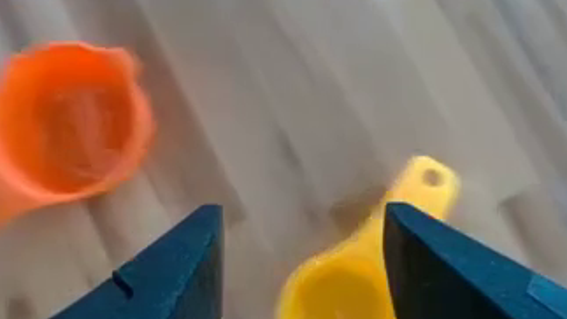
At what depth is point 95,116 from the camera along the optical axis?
0.35 meters

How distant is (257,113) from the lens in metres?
0.35

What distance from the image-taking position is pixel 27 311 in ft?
1.13

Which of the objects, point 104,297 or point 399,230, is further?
point 399,230

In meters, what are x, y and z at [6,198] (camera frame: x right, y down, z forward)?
(-0.147, 0.021, 0.294)

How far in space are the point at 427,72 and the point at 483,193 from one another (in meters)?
0.08

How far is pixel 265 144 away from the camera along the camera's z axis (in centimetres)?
35.1

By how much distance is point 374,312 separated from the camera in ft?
1.12

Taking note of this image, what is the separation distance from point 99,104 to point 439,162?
0.700ft

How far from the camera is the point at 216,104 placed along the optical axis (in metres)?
0.35

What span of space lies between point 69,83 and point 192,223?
0.28 metres

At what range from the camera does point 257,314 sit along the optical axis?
34.6 centimetres

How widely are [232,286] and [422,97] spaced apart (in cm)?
16.4

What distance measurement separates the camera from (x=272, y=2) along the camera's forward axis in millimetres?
356

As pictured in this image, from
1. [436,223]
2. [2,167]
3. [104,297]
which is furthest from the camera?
[2,167]

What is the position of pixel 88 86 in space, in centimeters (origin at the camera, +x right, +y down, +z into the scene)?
(-12.2, -4.6, 34.7)

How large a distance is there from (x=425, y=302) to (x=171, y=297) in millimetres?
41

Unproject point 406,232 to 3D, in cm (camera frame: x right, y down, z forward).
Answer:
(2.0, 1.2, 9.5)

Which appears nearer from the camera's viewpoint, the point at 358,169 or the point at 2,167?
the point at 2,167

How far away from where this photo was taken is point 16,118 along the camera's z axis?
0.32 metres

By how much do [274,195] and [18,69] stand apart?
0.16 meters

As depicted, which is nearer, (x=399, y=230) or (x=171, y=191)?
(x=399, y=230)

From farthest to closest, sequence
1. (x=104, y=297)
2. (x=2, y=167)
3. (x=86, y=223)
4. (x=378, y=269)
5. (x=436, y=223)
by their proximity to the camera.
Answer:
(x=86, y=223) → (x=378, y=269) → (x=2, y=167) → (x=436, y=223) → (x=104, y=297)
